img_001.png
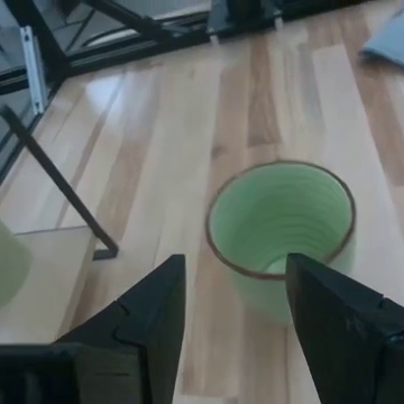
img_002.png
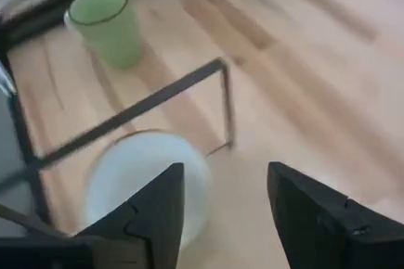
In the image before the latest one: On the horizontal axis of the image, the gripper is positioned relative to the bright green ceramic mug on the left.
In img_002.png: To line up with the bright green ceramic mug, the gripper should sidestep left.
